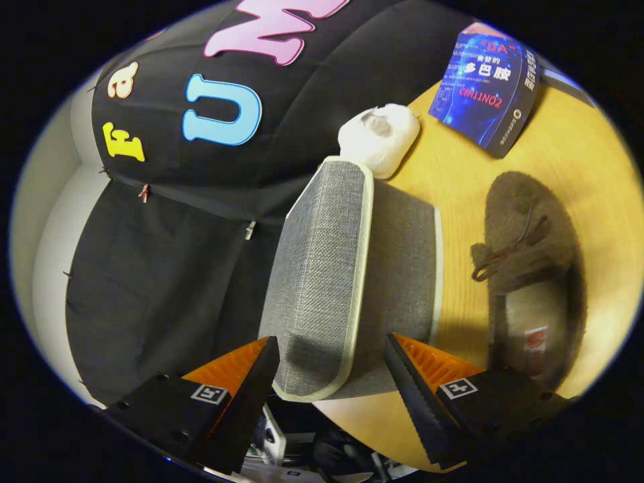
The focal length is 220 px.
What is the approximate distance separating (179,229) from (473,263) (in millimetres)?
1231

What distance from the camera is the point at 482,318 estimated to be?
0.546ft

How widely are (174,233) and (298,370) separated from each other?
1152mm

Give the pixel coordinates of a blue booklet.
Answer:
(485,84)

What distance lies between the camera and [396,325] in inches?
7.32

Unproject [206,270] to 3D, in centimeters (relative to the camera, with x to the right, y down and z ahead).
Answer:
(-57.2, 15.9, 97.8)

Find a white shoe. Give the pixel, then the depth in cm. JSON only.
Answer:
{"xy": [380, 137], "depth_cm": 32.7}

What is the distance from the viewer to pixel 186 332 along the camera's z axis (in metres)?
0.818

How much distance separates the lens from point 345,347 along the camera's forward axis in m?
0.146

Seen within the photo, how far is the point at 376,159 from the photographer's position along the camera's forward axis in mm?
351

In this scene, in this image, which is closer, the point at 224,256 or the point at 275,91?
the point at 275,91

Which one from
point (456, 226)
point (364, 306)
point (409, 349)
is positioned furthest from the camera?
point (456, 226)

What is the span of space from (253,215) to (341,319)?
3.524ft

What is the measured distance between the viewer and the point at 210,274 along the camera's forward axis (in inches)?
38.57

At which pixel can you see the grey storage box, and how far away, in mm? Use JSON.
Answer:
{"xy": [341, 268], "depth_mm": 168}

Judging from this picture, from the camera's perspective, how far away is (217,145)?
2.438ft

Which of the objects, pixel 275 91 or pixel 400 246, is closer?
pixel 400 246

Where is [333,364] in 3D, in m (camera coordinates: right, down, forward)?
(0.008, 0.105, 0.140)

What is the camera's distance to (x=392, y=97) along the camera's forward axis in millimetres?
471

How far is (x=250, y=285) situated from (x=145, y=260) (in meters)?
0.607
